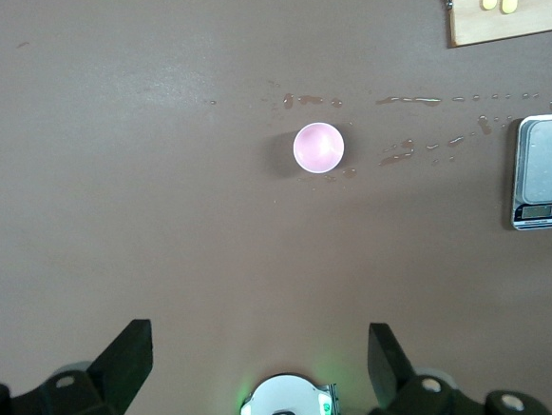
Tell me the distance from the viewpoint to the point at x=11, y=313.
approximately 720 mm

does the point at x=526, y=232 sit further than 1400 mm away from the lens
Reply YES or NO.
NO

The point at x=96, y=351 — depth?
approximately 743 mm

